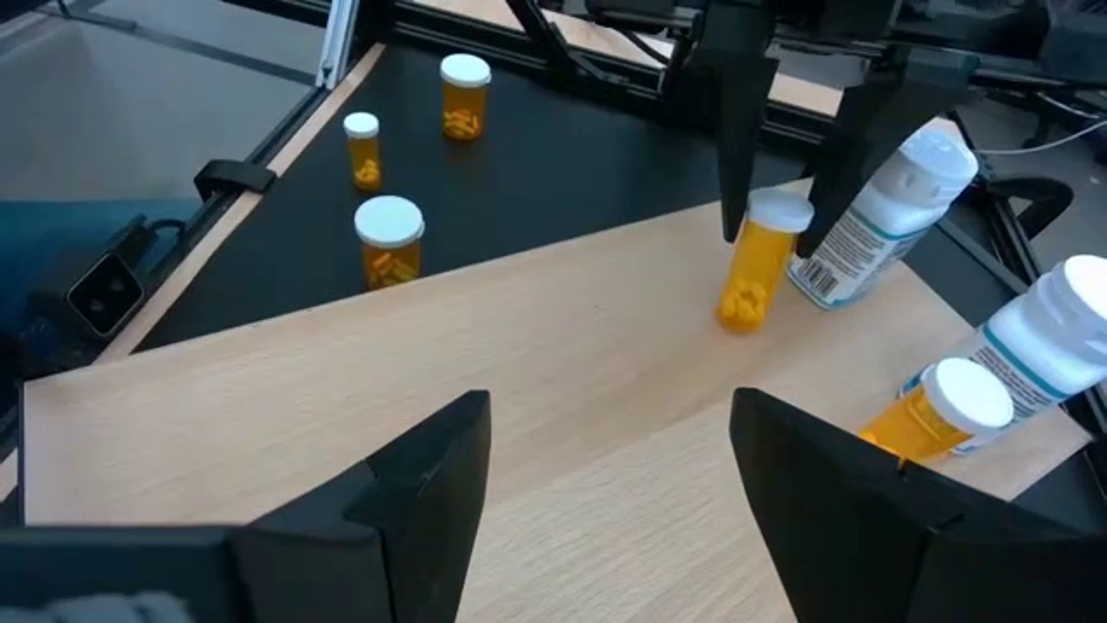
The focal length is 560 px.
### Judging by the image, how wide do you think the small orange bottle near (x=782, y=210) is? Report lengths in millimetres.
22 millimetres.

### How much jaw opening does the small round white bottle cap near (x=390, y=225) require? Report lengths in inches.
1.8 inches.

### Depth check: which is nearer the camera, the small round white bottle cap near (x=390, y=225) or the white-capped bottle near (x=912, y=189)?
The white-capped bottle.

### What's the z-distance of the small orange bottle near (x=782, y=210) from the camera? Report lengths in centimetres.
22.7 centimetres.

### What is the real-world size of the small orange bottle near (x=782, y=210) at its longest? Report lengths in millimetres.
65 millimetres.

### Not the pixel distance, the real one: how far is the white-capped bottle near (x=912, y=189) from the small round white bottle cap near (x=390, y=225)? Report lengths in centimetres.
30.1 centimetres.

